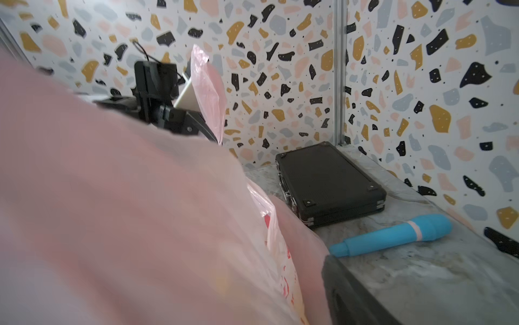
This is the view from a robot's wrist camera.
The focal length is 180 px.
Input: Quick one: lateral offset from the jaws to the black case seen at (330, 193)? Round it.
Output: 18 cm right.
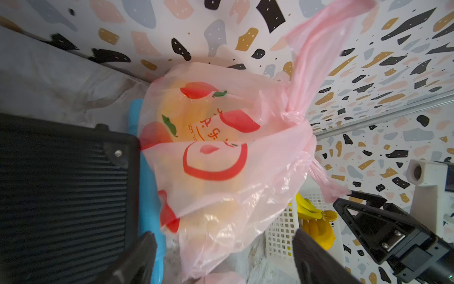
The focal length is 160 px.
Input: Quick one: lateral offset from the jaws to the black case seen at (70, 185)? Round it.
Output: 13 cm left.
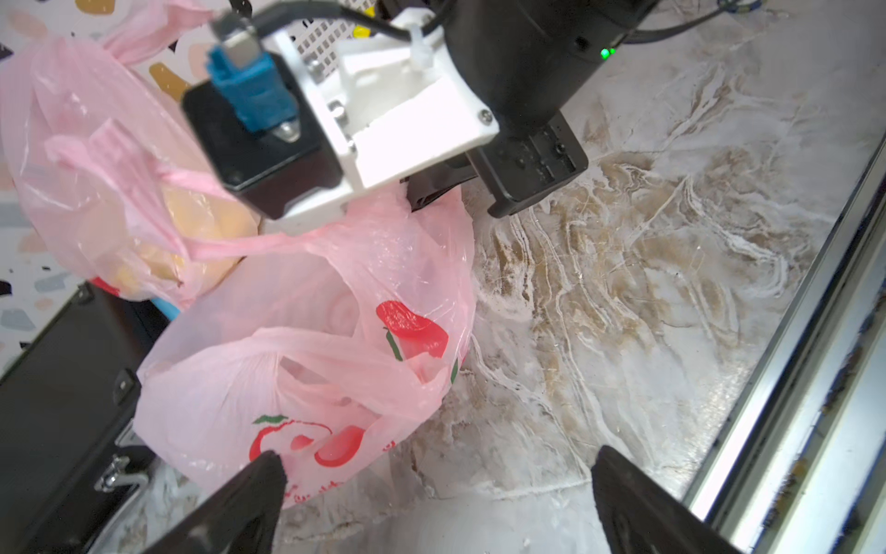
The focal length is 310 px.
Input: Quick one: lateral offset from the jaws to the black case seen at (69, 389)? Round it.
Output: 36 cm left.
